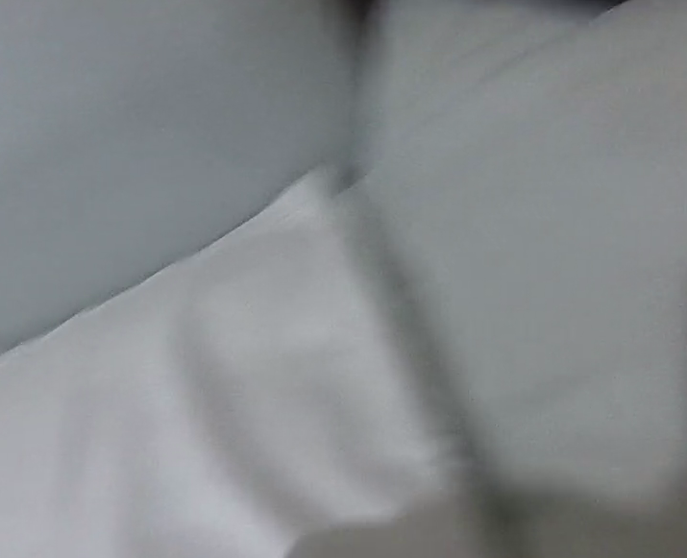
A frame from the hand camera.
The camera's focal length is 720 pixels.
distance from camera to the spot at pixel <505, 95>?
A) 0.159 m B) 0.060 m C) 0.098 m D) 0.257 m
-> D
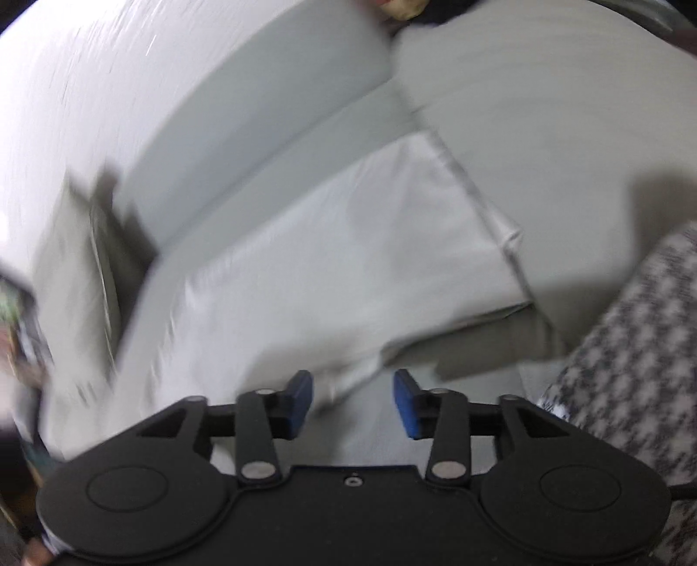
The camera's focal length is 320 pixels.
distance from camera to the spot at pixel <504, 529>?
A) 0.074 m B) 0.039 m C) 0.020 m
-> B
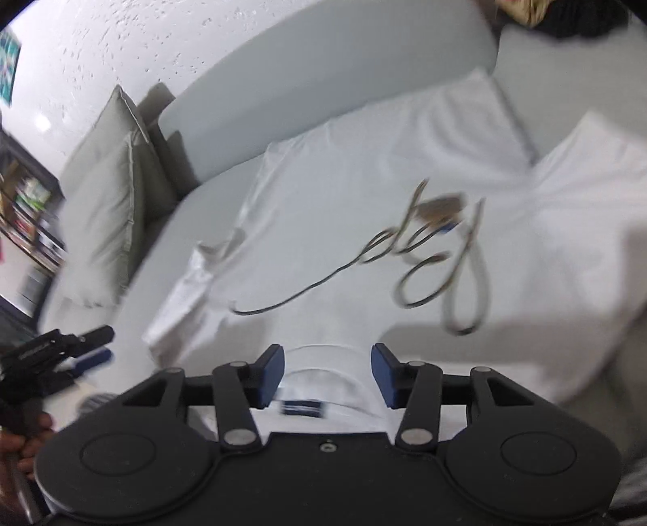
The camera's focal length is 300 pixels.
distance from camera to the spot at pixel <117, 194>?
A) 1.140 m B) 0.626 m
-> B
